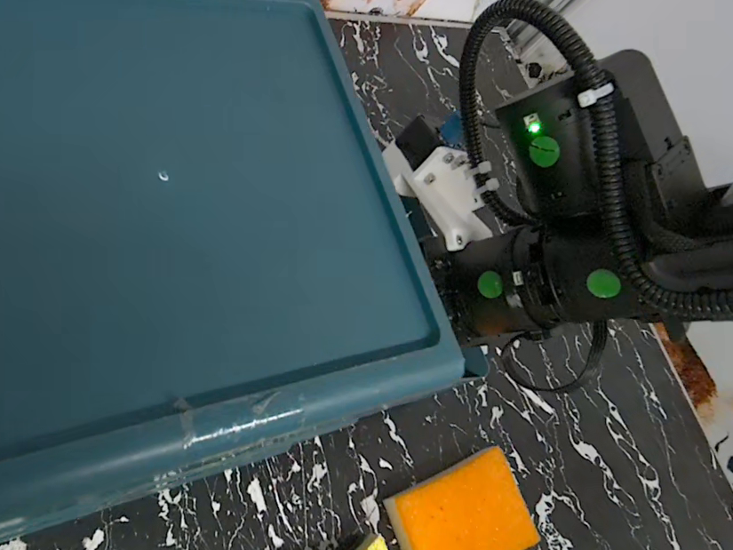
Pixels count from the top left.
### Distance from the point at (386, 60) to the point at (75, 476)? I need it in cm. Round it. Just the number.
59

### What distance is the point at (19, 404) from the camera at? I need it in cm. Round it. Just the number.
15

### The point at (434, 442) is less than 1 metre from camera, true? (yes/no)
yes

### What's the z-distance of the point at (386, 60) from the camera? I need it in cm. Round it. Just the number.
67

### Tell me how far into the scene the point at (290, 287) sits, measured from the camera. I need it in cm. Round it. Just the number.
21

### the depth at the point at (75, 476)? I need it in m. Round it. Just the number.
0.15

